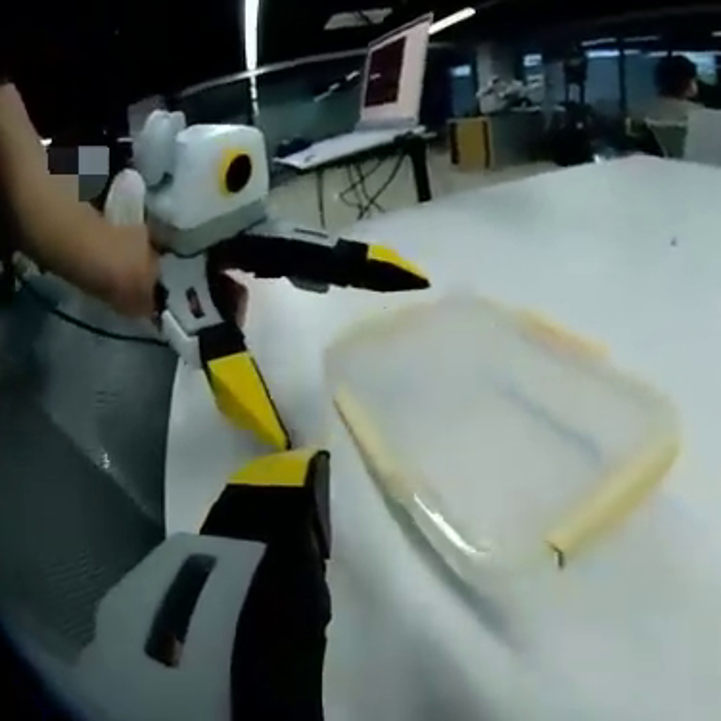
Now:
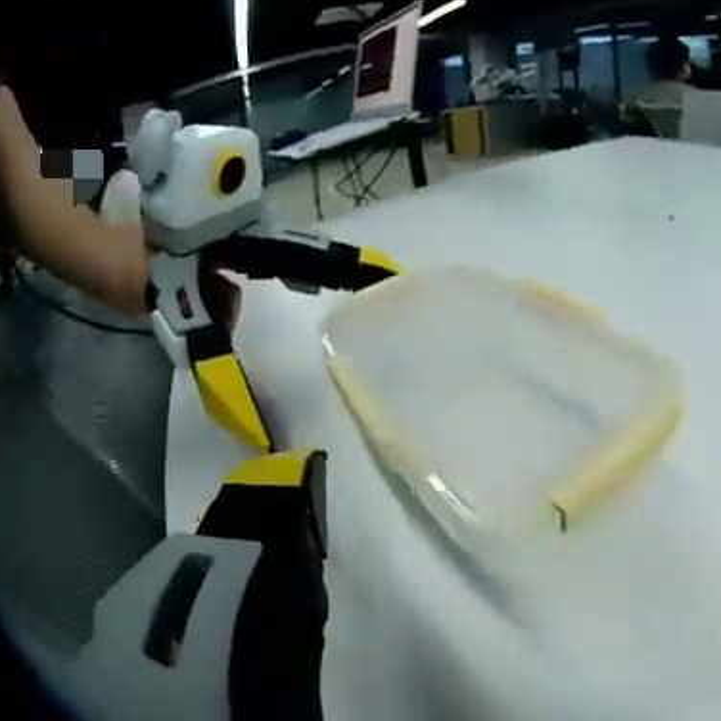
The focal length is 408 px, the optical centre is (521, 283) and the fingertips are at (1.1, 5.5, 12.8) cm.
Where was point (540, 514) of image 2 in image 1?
[539, 544]
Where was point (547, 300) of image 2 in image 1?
[549, 333]
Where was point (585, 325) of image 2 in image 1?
[587, 362]
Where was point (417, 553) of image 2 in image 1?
[418, 577]
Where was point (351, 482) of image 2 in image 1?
[355, 502]
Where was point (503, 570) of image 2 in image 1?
[502, 598]
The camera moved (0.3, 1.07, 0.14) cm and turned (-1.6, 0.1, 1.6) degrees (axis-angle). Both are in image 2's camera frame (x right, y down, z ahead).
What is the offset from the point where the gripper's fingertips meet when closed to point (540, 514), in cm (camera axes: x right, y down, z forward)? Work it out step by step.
In image 1: (539, 544)
Lens distortion: too large to triangulate
Depth ≈ 16.8 cm
Right of the camera ≈ 0.9 cm
Down from the camera ≈ 10.8 cm
Offset = (right, down, depth) - fingertips = (0.9, 10.8, 16.8) - (1.1, 5.5, 12.8) = (-0.2, 5.3, 4.0) cm
Would closing now pinch that exact spot? no
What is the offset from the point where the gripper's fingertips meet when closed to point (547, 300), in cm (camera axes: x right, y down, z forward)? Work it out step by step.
In image 1: (549, 333)
Lens distortion: small
Without the rotation = (549, 333) rotated by (1.6, -0.1, -1.6) degrees = (549, 321)
Parallax in y = 321 - 300 = 21 px
Pixels from centre = 321 - 283 = 38 px
Depth = (focal length * move down - pixels from centre * move ahead) / parallax = (408 * 1.07 - 38 * 0.14) / 21 = (436.56 - 5.32) / 21 = 431.24 / 21 = 20.5 cm
Right of the camera = (x - centre x) * depth / focal length = (547 - 521) * 20.5 / 408 = 1.3 cm
Down from the camera = (y - centre y) * depth / focal length = (300 - 283) * 20.5 / 408 = 0.9 cm
Offset = (right, down, depth) - fingertips = (1.3, 0.9, 20.5) - (1.1, 5.5, 12.8) = (0.2, -4.6, 7.7) cm
Would closing now pinch that exact spot? no
